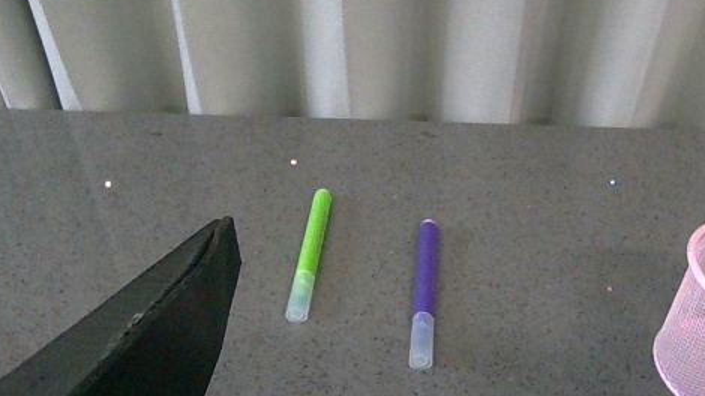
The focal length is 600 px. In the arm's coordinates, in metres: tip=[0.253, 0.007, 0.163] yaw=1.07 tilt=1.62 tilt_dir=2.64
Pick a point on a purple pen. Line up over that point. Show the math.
Purple pen: at (425, 293)
Going straight down, the gripper lands: below the picture
Offset right in the picture ≈ 0.003 m
Offset up in the picture ≈ 0.253 m
Picture right, in the arm's axes = (cos(yaw), sin(yaw)) = (cos(1.07), sin(1.07)) = (0.480, 0.877)
Picture up, in the arm's axes = (-sin(yaw), cos(yaw)) = (-0.877, 0.480)
Move = offset right × picture right + offset up × picture up = 0.003 × (0.480, 0.877) + 0.253 × (-0.877, 0.480) = (-0.220, 0.124) m
Goal = tip + move = (0.253, 0.007) + (-0.220, 0.124) = (0.033, 0.131) m
Distance to move = √((-0.220)² + 0.124²) = 0.253 m
Already lined up (within 0.02 m)? 0.253 ≥ 0.02, so no
